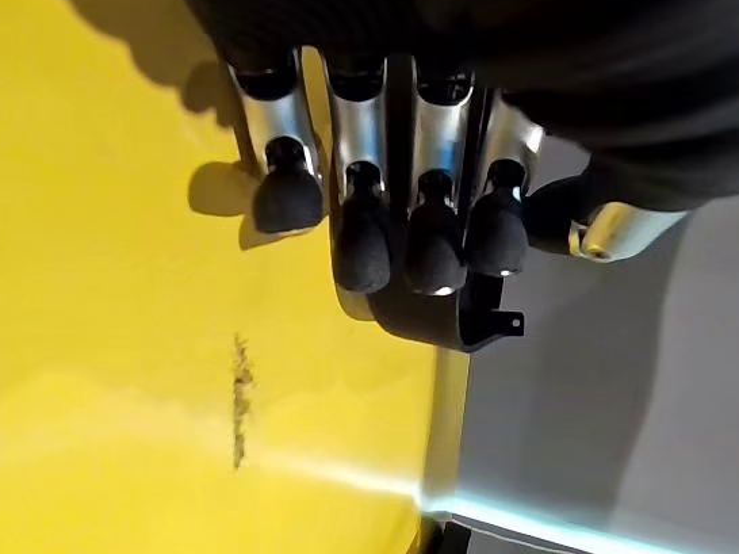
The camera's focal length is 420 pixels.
[request] Is it the case that point (x=659, y=329) is closer to the camera than point (x=2, y=504)?
[reply] No.
[request] Is it the case that point (x=90, y=543) is closer to the camera than point (x=352, y=44)?
[reply] No.
[request] Is it the case that point (x=244, y=65) is closer to the camera than point (x=685, y=285)?
[reply] Yes.
[request] Estimate how far point (x=685, y=285) lies from point (x=352, y=44) in the physical scene. [millimeters] Digits only.
[reply] 726
[request] Does point (x=672, y=461) fall at a range of less than 2000 millimetres from the camera?
[reply] Yes.
